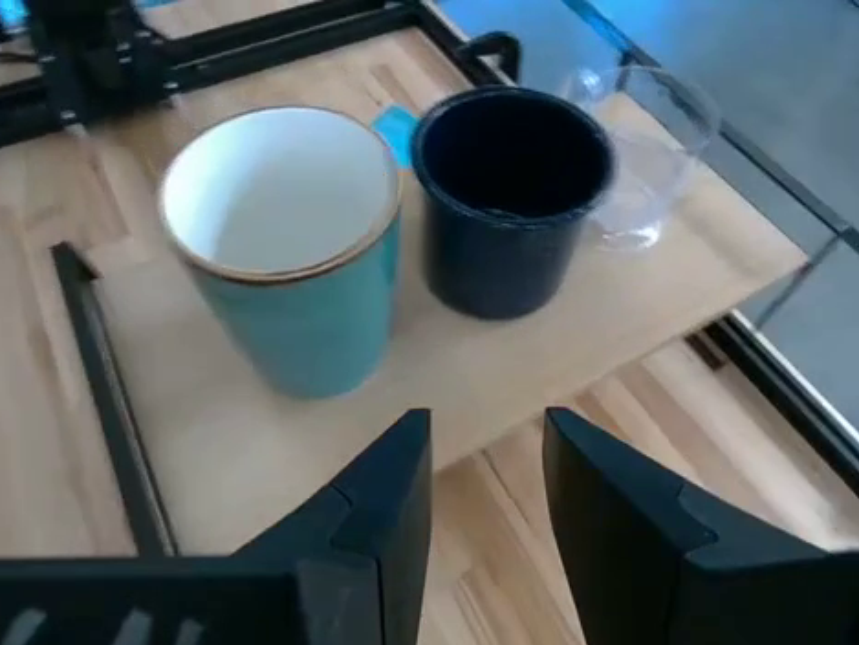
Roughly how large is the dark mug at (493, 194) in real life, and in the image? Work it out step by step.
Actual size ≈ 12.4 cm
Opposite edges: (440, 297), (547, 93)
Apparent size = √((547 − 440)² + (297 − 93)²) = 230 px
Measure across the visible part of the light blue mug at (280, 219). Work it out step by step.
Actual size ≈ 13.3 cm
Opposite edges: (280, 109), (280, 391)
Apparent size = 391 − 109 = 282 px
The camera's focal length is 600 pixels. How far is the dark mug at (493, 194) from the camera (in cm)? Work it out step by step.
Depth = focal length × actual size / apparent size = 600 × 12.4 / 230 = 32.3 cm
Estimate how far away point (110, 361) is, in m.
0.31
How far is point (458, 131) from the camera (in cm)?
32.0
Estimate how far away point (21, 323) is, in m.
0.50
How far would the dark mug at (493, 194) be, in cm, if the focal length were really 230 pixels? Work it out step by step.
Depth = focal length × actual size / apparent size = 230 × 12.4 / 230 = 12.4 cm
